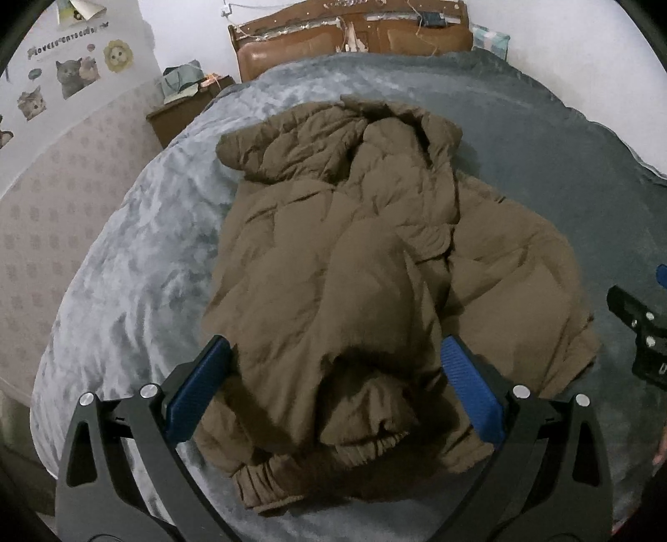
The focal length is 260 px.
The camera is separated from point (235, 171) by 48.8 cm.
Ranking point (203, 126) and point (497, 186) by depth, the farther comes out as point (203, 126).
Between point (240, 74) and point (505, 389), the more distant from the lens is point (240, 74).
In this image, the depth of point (446, 444) is roughly 12.7 cm.
In camera coordinates, point (323, 294) has a depth of 11.9 cm.
